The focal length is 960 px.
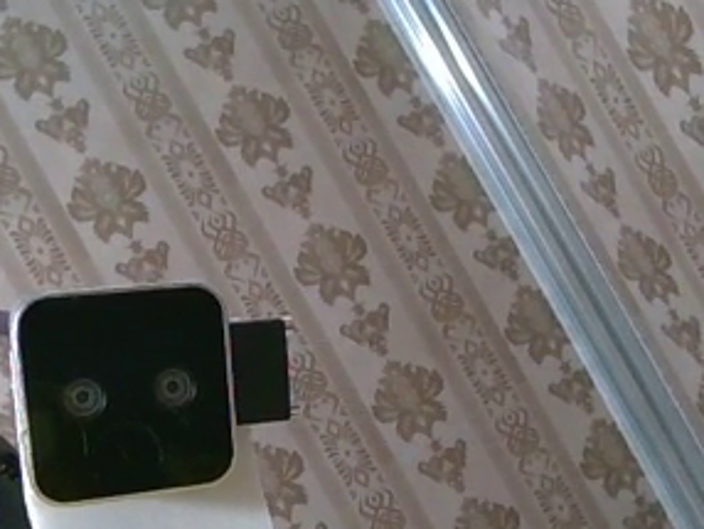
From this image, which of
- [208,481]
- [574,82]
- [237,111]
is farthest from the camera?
[237,111]

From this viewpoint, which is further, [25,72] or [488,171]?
[488,171]

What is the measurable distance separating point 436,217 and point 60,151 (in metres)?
0.329

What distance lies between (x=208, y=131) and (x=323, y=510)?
337 millimetres

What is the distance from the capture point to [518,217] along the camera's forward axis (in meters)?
0.872

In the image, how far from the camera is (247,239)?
826mm

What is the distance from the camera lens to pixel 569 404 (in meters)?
0.864

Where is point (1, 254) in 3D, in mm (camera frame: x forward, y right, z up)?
(771, -287, 9)

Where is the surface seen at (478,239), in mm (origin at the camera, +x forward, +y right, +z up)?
(875, 111, 20)

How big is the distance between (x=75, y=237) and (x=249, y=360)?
62.7 centimetres

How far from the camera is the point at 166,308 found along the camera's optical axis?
19.3 cm

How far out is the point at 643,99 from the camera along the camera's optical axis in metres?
0.720

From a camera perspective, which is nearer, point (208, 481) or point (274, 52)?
point (208, 481)

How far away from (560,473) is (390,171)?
12.02 inches

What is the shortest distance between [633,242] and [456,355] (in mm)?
172

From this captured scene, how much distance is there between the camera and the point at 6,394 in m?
0.750

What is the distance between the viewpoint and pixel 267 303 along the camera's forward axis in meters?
0.819

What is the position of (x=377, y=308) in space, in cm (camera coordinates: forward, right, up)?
(84.2, 2.1, -3.9)

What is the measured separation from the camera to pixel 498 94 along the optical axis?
871 mm

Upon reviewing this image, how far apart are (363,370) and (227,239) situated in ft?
0.526

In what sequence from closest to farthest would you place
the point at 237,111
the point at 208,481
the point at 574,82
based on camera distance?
the point at 208,481 < the point at 574,82 < the point at 237,111

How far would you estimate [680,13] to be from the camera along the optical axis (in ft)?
2.143
